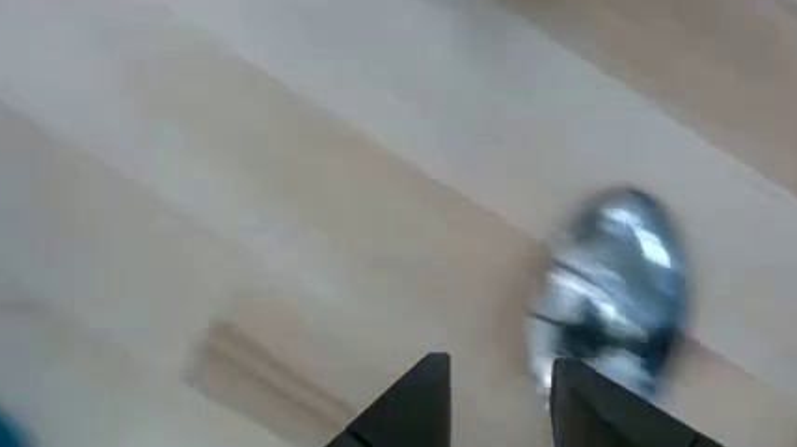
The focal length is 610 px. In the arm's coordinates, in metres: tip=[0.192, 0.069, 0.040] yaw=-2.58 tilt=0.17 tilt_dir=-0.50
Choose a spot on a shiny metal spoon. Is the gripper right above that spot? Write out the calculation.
Shiny metal spoon: pixel (606, 319)
Spot straight below the gripper: (503, 305)
Gap right in the image ≈ 0.027 m
Gap up in the image ≈ -0.003 m
Image right, in the arm's axes = (cos(yaw), sin(yaw)) = (cos(-2.58), sin(-2.58)) = (-0.846, -0.533)
Image up, in the arm's axes = (-sin(yaw), cos(yaw)) = (0.533, -0.846)
Move = gap right × image right + gap up × image up = 0.027 × (-0.846, -0.533) + (-0.003) × (0.533, -0.846) = (-0.024, -0.012) m
New position = tip + move = (0.192, 0.069) + (-0.024, -0.012) = (0.168, 0.057) m
Distance to move = √((-0.024)² + (-0.012)²) = 0.027 m
Lined up (within 0.02 m)? 0.027 ≥ 0.02, so no
